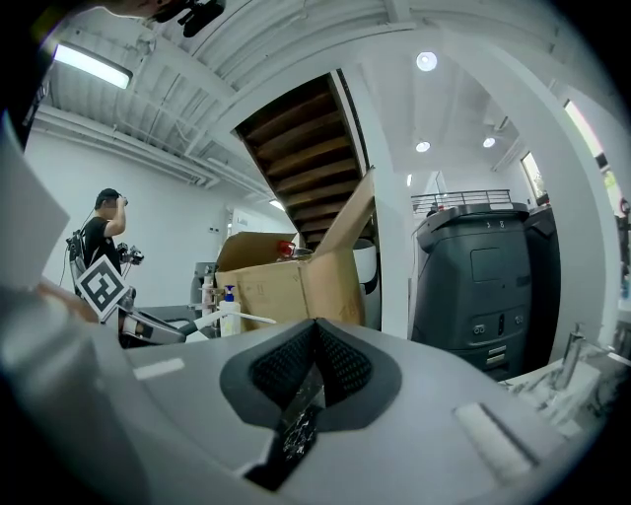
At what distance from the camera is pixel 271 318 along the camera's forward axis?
0.42m

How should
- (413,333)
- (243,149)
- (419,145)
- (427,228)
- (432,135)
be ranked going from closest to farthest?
(427,228)
(413,333)
(243,149)
(432,135)
(419,145)

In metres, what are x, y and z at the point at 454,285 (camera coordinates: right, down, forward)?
(0.536, 0.146, 0.452)

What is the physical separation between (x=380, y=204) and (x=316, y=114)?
1.46 metres

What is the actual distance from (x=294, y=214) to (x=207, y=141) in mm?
1626

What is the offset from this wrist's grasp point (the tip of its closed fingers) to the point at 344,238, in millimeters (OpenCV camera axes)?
(111, -90, 443)

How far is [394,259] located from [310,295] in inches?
13.24

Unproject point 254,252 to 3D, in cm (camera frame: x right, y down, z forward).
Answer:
(-32.6, 2.5, 75.6)

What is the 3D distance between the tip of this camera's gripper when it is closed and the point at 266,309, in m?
0.38

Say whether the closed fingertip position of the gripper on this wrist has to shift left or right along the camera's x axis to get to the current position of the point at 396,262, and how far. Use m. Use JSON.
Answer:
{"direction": "right", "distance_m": 0.294}

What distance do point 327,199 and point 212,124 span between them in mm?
1728

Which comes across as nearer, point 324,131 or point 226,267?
point 226,267

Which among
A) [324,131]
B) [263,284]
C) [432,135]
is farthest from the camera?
[432,135]

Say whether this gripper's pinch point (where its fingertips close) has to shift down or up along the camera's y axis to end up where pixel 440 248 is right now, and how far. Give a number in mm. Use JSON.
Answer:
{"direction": "up", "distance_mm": 54}

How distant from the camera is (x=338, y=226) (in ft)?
1.24

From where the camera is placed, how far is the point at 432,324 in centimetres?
52.7

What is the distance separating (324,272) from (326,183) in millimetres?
1752

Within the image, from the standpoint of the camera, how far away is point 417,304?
0.72 meters

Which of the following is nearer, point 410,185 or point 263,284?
point 263,284

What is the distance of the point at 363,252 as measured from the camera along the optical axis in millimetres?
1231

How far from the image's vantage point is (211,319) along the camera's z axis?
0.25m

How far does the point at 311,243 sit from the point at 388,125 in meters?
3.84

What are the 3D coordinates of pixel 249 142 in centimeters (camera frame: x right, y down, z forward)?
(-84.3, -133.9, 156.7)

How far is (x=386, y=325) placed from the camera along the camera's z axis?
47.9 centimetres

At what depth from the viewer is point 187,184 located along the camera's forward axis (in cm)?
195.8

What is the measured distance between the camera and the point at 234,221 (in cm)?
274.0
